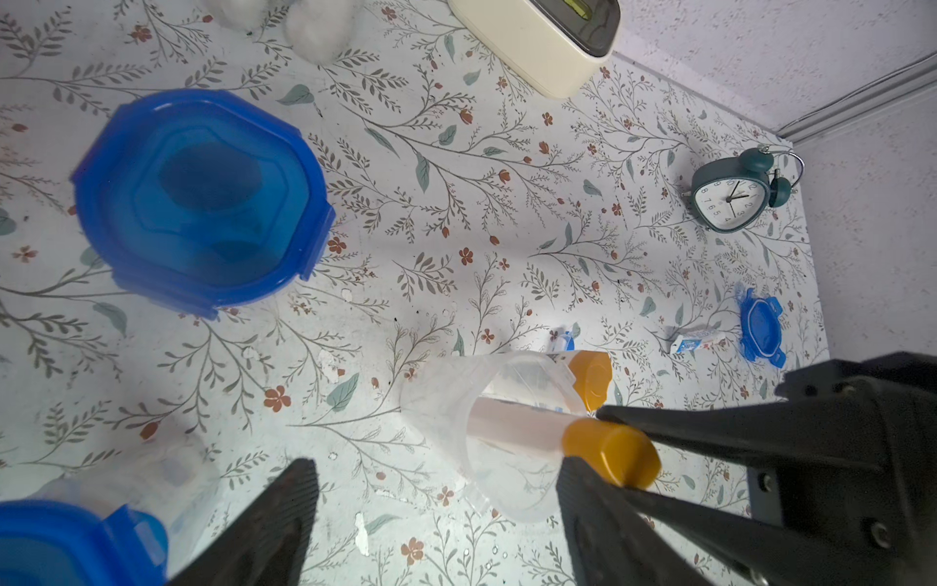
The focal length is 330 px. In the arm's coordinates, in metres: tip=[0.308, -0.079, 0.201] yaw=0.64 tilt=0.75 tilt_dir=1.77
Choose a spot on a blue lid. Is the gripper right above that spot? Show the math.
Blue lid: at (60, 548)
Where the gripper would land: (360, 400)
Gap right in the image: about -0.106 m
Gap up in the image: about -0.021 m
Image right, in the arm's axes = (cos(yaw), sin(yaw)) = (cos(0.64), sin(0.64)) = (0.802, 0.597)
Image up, in the arm's axes = (-sin(yaw), cos(yaw)) = (-0.597, 0.802)
Move = gap right * image right + gap up * image up = -0.106 * (0.802, 0.597) + (-0.021) * (-0.597, 0.802) = (-0.072, -0.080) m
New position = tip + move = (0.308, -0.079) + (-0.072, -0.080) = (0.236, -0.159) m
Distance to move = sqrt((-0.072)^2 + (-0.080)^2) = 0.108 m
Lined up (within 0.02 m)? 0.108 >= 0.02, so no
